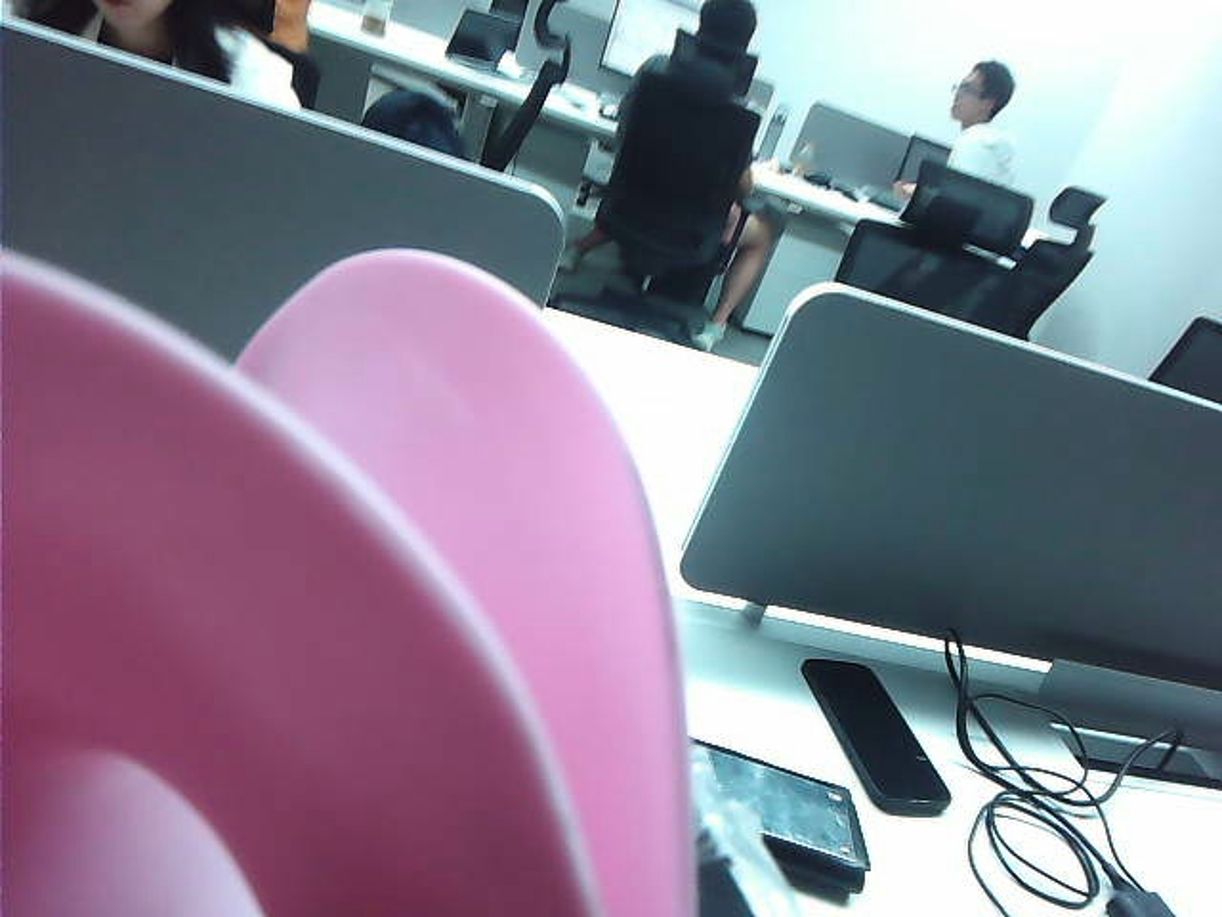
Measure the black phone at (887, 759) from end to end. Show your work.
Actual size ≈ 16.5 cm
Edges: (826, 659), (922, 815)
Apparent size = √((922 - 826)² + (815 - 659)²) = 183 px
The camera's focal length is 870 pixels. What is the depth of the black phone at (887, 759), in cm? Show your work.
Depth = focal length · actual size / apparent size = 870 · 16.5 / 183 = 78.4 cm
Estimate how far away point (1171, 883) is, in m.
0.760
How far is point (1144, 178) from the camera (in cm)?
339.6
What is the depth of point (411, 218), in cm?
63.8
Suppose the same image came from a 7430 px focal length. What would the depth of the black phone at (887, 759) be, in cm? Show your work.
Depth = focal length · actual size / apparent size = 7430 · 16.5 / 183 = 669.9 cm
